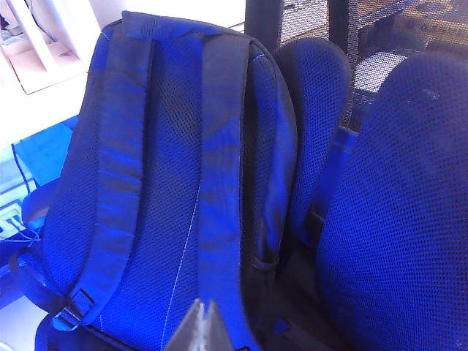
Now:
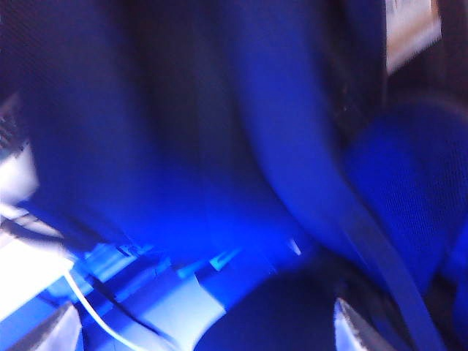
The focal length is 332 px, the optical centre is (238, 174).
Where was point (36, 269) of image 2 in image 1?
out of view
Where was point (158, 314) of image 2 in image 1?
[7, 317]
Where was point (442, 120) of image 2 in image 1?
[314, 55]
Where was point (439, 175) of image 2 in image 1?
[308, 113]
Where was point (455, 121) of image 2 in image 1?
[324, 56]
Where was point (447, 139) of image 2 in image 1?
[317, 74]
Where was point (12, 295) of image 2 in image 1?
out of view
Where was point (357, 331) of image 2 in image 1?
on the gripper
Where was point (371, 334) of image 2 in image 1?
on the gripper
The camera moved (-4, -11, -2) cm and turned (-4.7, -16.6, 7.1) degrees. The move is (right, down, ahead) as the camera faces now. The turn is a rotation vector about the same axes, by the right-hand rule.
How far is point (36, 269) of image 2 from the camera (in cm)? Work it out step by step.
Same point in image 1: out of view, so can't triangulate
Estimated depth ~ 57.3 cm
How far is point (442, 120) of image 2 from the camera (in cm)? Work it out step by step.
Same point in image 1: (314, 55)
Lens distortion: small
With the camera's turn undone = (314, 55) rotated by (4.7, 16.6, -7.1) degrees = (410, -9)
Shift in y = -9 - 120 = -129 px
Pixels from centre = -9 - 174 = -183 px
Depth = (focal length * move down - pixels from centre * move ahead) / shift = (332 * (-11) - (-183) * (-2)) / (-129) = (-3652 - 366) / (-129) = -4018 / (-129) = 31.1 cm
